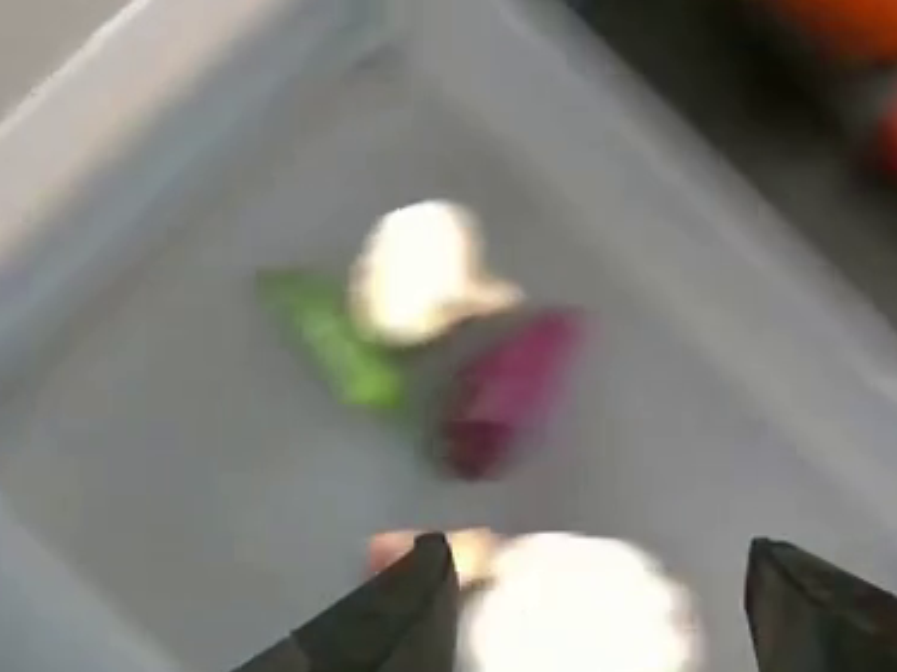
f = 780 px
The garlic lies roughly 0.131 m from the fingertips.
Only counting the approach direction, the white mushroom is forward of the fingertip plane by 0.061 m.
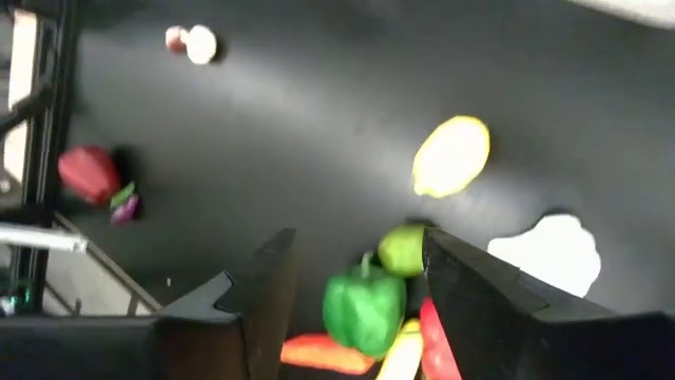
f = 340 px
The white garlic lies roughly 0.197 m from the fingertips.
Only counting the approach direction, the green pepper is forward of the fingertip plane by 0.144 m.
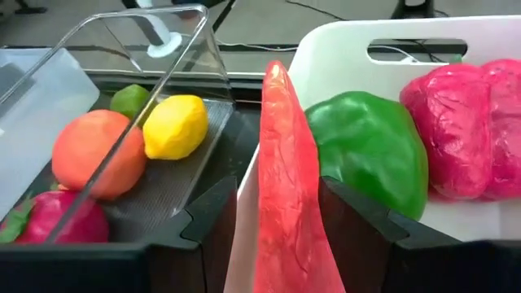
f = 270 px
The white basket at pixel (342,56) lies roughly 0.127 m from the fingertips.
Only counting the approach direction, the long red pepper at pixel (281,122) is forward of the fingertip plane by 0.025 m.
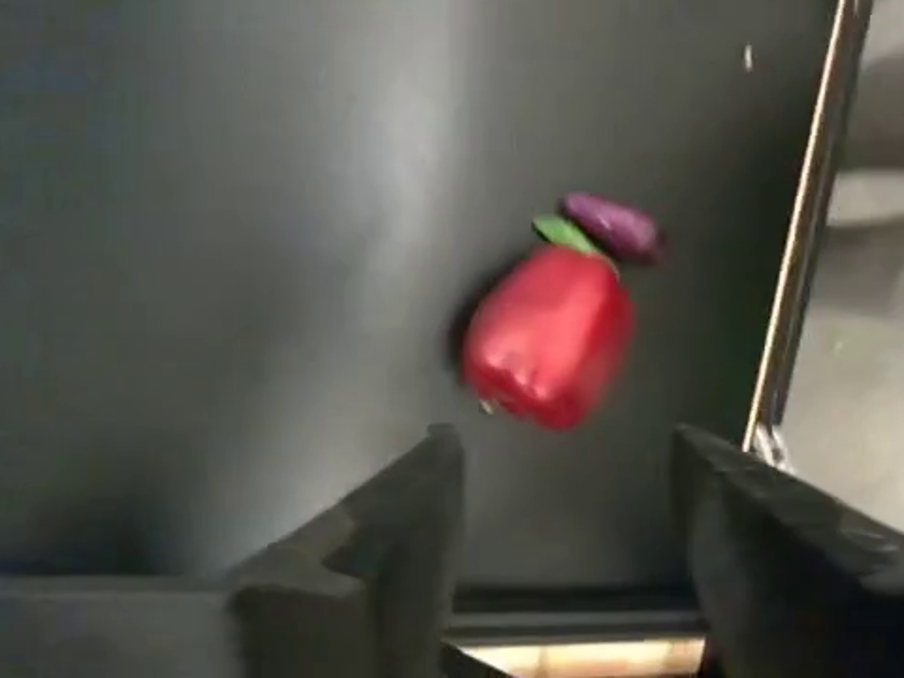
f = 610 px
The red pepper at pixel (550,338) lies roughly 0.153 m from the fingertips.
